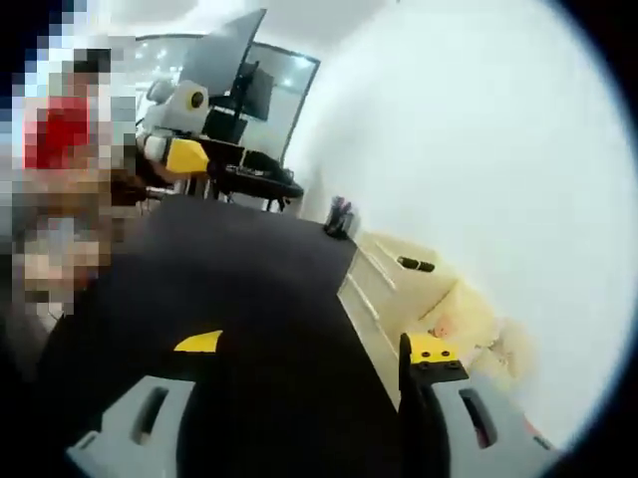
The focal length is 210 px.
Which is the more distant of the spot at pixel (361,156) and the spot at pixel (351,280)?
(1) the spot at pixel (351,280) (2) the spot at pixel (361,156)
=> (2) the spot at pixel (361,156)
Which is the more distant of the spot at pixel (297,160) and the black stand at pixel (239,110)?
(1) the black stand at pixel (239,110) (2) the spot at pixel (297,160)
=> (2) the spot at pixel (297,160)
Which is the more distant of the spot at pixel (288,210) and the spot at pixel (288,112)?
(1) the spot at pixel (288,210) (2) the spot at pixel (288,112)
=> (2) the spot at pixel (288,112)
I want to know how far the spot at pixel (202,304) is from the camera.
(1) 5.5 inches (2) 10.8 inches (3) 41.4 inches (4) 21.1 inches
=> (2) 10.8 inches
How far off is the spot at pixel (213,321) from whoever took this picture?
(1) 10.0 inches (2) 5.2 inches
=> (1) 10.0 inches
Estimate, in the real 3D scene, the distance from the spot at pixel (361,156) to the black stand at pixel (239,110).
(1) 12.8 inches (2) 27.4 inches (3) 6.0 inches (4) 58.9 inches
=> (2) 27.4 inches
